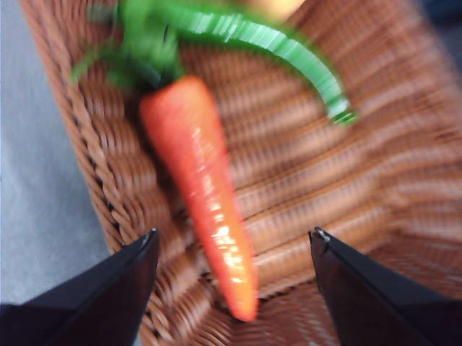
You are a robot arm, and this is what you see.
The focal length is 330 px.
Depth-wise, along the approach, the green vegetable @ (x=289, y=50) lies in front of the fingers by 0.127 meters.
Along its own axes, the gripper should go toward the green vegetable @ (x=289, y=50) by 0.034 meters right and 0.071 meters up.
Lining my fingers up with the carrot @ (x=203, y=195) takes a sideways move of 0.020 meters left.
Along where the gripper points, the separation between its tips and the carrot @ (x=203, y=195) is 0.063 meters.
